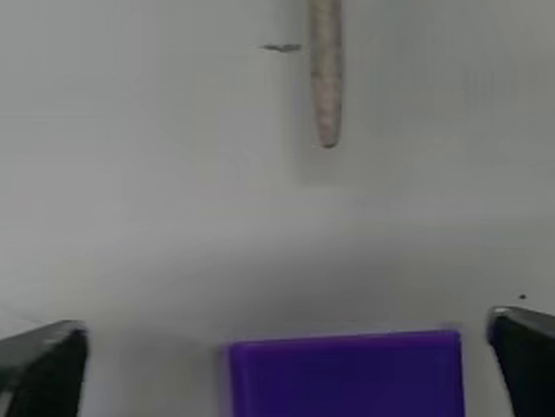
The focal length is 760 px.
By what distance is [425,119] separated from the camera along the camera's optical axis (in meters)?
0.127

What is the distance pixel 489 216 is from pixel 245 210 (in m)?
0.039

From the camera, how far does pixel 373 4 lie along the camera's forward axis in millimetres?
129

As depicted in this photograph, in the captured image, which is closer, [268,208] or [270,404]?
[270,404]

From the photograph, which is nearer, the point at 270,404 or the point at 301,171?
the point at 270,404

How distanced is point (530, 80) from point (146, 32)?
6.3 cm

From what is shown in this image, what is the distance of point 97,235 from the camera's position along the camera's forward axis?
117mm

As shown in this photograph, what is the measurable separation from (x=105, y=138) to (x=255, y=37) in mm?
29

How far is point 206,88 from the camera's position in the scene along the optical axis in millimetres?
124

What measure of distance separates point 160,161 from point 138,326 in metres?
0.026

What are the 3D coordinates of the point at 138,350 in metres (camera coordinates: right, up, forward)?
(-0.021, -0.022, 0.114)

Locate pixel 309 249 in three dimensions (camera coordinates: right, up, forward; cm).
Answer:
(0.5, -0.7, 12.1)

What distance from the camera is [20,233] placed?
0.116m

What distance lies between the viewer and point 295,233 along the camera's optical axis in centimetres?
12.1

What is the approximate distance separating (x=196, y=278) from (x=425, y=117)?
0.149ft

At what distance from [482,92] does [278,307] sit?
49mm

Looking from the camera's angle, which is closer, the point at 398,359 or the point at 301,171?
the point at 398,359

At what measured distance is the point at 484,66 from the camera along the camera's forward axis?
13.0cm

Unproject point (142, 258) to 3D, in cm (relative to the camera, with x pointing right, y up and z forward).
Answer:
(-2.1, -0.8, 11.7)

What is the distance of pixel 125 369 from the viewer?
113 millimetres

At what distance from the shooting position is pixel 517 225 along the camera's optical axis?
4.92 inches
